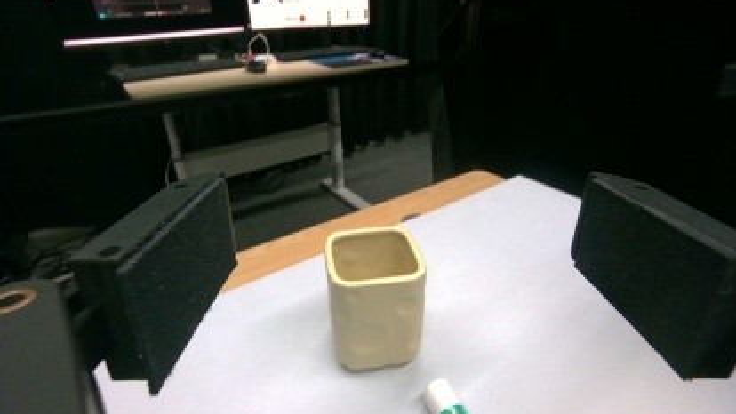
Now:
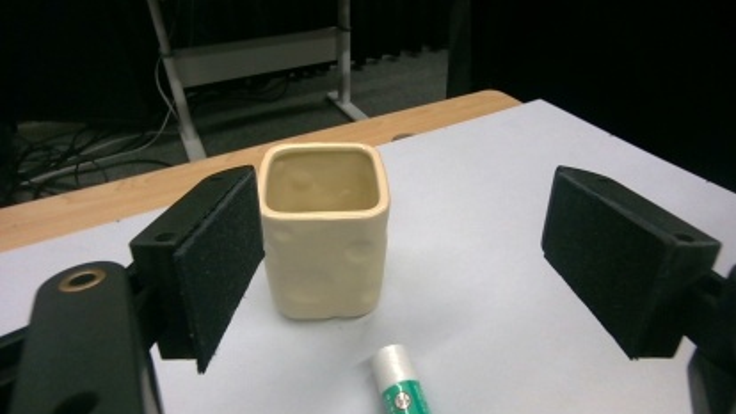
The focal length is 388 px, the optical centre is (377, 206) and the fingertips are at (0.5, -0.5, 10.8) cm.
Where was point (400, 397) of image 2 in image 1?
out of view
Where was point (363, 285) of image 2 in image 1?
[409, 334]
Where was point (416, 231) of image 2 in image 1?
[438, 293]
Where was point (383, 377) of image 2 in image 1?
[434, 406]
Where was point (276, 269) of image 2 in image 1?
[342, 326]
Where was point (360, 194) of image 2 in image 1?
[394, 265]
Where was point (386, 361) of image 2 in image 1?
[435, 392]
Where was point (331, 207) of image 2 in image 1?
[383, 274]
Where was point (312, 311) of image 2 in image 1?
[369, 361]
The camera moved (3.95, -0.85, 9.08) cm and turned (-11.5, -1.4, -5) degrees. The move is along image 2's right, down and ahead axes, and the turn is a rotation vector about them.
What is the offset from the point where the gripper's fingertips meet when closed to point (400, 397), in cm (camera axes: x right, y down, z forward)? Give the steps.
Same point in image 1: out of view, so can't triangulate
Depth by eye ≈ 22.6 cm
Right of the camera = (x - centre x) · depth / focal length = (400 - 377) · 22.6 / 388 = 1.3 cm
Down from the camera = (y - centre y) · depth / focal length = (397 - 206) · 22.6 / 388 = 11.1 cm
Offset = (right, down, depth) - fingertips = (1.3, 11.1, 22.6) - (0.5, -0.5, 10.8) = (0.8, 11.6, 11.8) cm
Between the fingers? no
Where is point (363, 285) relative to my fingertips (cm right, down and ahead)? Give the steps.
Same point in image 1: (409, 334)
Lens distortion: small
With the camera's turn undone = (409, 334) rotated by (11.5, 1.4, 5) degrees = (409, 255)
Parallax in x = 409 - 363 = 46 px
Pixels from centre = 409 - 377 = 32 px
Depth = (focal length · move right - pixels from centre · move ahead) / parallax = (388 · 3.95 - 32 · 9.08) / 46 = (1532.6 - 290.56) / 46 = 1242.04 / 46 = 27.0 cm
Right of the camera = (x - centre x) · depth / focal length = (363 - 377) · 27.0 / 388 = -1.0 cm
Down from the camera = (y - centre y) · depth / focal length = (285 - 206) · 27.0 / 388 = 5.5 cm
Offset = (right, down, depth) - fingertips = (-1.0, 5.5, 27.0) - (0.5, -0.5, 10.8) = (-1.5, 6.0, 16.2) cm
Between the fingers? no
